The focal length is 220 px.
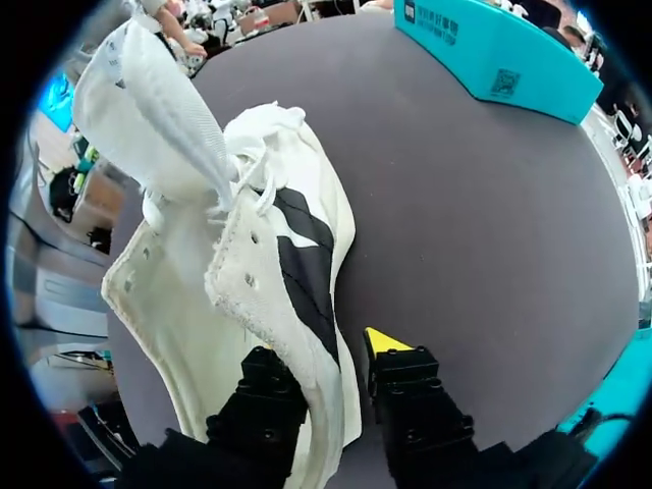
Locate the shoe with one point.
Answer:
(255, 276)

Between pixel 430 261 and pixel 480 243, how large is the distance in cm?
4.7

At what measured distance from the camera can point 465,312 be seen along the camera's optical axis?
0.438ft

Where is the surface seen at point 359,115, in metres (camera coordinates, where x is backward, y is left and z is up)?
(-0.196, -0.019, 0.144)

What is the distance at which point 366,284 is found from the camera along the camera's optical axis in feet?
0.494

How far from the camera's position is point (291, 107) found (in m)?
0.216

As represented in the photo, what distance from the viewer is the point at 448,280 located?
0.142 meters

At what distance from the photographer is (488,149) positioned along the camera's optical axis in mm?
164

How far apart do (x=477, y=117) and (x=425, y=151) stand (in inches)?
4.06

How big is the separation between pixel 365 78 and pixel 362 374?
1.067 feet

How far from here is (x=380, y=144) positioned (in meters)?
0.181

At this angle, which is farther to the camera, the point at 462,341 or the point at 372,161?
the point at 372,161

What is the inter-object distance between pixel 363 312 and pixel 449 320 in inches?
2.52

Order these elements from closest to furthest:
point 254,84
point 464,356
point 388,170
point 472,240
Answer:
1. point 464,356
2. point 472,240
3. point 388,170
4. point 254,84

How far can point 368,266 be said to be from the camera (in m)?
0.154

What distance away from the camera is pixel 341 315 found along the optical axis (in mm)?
147

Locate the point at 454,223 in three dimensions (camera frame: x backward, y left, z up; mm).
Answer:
(-151, -90, 21)

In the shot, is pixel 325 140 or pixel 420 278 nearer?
pixel 420 278
